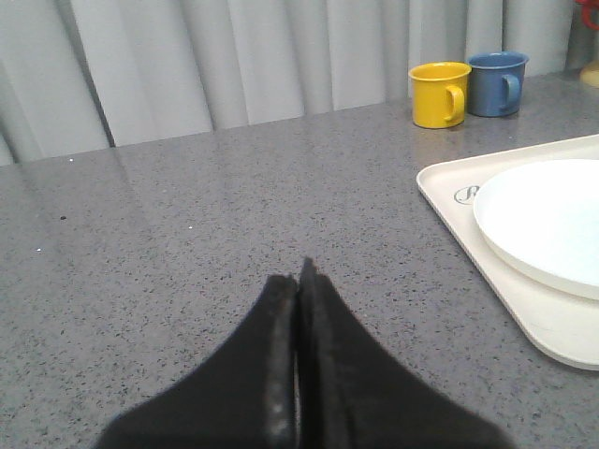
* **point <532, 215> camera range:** 16 inches
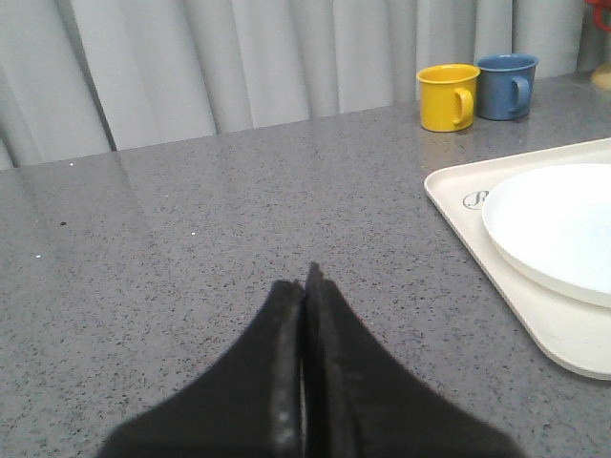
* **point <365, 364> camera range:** 3 inches
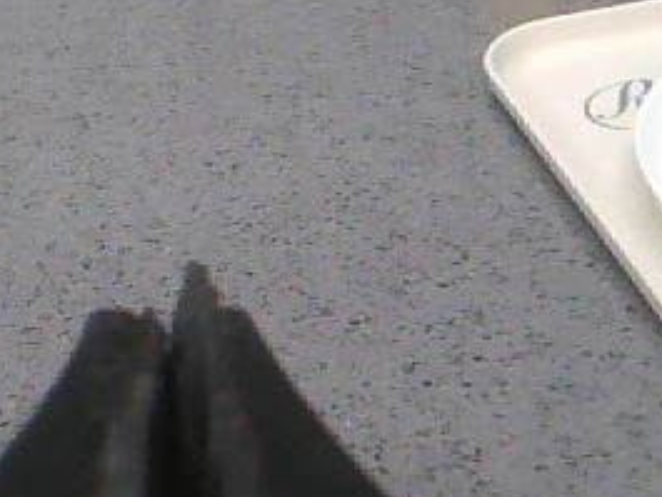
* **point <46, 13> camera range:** 23 inches
